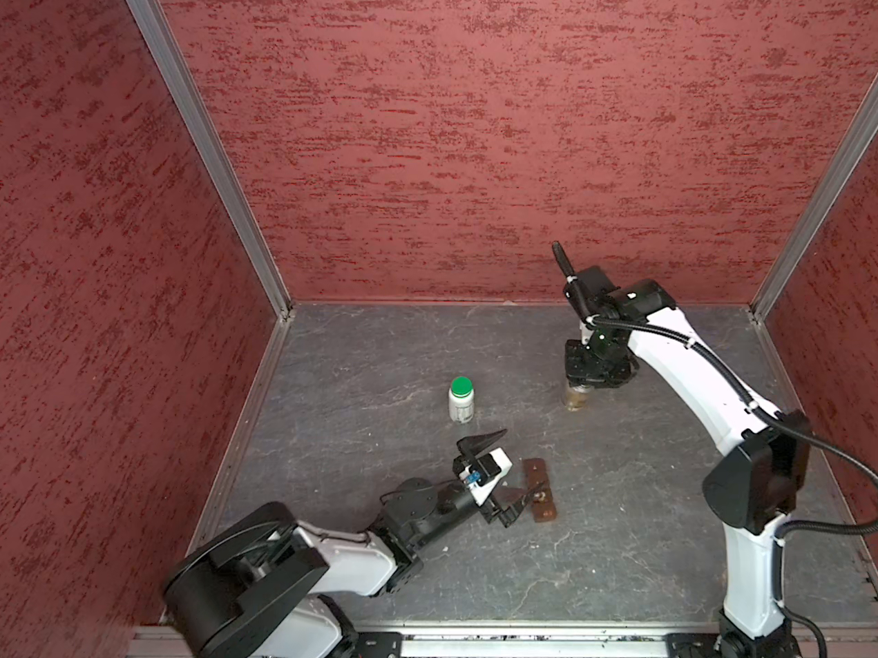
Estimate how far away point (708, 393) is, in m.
0.550
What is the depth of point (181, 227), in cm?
88.6
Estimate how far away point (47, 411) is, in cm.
62.5
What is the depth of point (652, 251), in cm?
114.0
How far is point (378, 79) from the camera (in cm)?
84.9
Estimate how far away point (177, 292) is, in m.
0.876
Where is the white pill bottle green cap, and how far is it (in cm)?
(461, 392), 95.7 cm
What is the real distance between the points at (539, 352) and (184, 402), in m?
0.712
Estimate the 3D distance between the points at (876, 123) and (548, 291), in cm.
69.9
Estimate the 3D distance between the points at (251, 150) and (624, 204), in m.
0.747
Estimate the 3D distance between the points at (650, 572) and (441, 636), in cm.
36.1
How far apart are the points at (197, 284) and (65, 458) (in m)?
0.393
